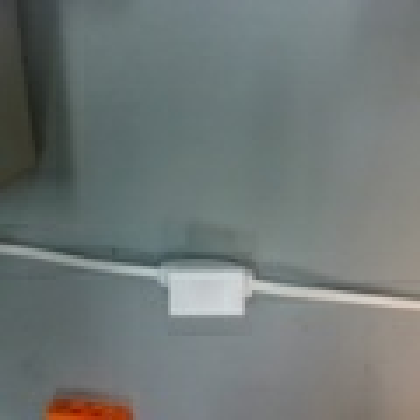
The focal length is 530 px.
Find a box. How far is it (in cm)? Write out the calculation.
Location: (208, 288)
Opposite edges: (169, 288), (250, 288)
Size in pixels = 250 - 169 = 81 px
Physical size ≈ 4.7 cm
Distance from the camera = focal length * physical size / size in pixels = 530 * 4.7 / 81 = 30.8 cm
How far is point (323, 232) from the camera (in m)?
0.313
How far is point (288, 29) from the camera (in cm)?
27.5
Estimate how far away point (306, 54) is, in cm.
27.8
